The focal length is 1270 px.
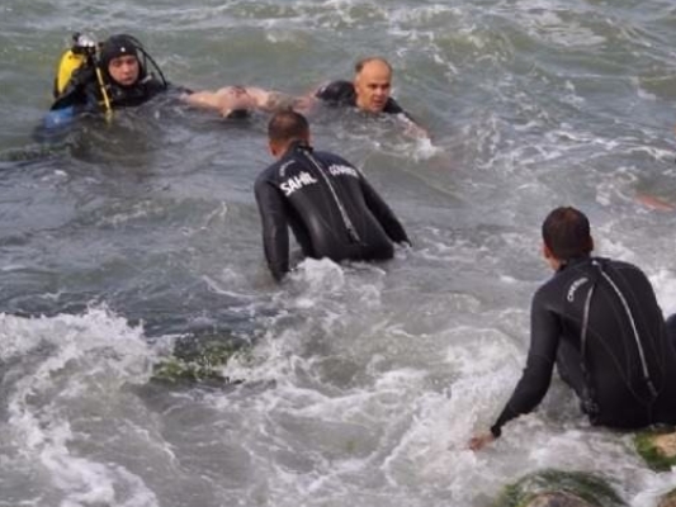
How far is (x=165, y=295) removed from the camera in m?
8.64

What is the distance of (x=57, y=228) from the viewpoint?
9938 millimetres

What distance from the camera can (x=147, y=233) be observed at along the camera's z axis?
32.2ft

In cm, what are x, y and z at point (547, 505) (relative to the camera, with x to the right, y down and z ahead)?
(93, 112, 565)

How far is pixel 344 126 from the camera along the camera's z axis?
11896 mm

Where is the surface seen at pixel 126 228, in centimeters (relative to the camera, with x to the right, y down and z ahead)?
(-166, -19, 993)

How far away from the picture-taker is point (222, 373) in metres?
7.51

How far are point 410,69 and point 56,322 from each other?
6885mm

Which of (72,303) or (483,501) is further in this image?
(72,303)

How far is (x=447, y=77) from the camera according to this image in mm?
13784

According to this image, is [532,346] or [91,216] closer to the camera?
[532,346]

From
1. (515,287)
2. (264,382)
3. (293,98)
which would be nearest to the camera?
(264,382)

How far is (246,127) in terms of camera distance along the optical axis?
12.2 metres

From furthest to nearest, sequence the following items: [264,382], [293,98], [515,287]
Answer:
[293,98] > [515,287] > [264,382]

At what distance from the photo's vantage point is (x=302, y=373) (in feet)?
24.6

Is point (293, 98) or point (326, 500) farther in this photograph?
point (293, 98)

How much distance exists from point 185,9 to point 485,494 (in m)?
10.9

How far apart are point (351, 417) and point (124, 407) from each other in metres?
1.28

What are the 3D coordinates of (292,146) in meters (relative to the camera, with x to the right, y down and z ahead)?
(-0.31, -0.74, 8.71)

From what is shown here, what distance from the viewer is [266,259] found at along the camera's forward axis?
8.58 m

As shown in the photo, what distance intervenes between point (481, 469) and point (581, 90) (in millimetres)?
8040

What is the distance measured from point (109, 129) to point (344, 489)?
21.1 ft

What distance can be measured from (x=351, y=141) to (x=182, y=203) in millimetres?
2051
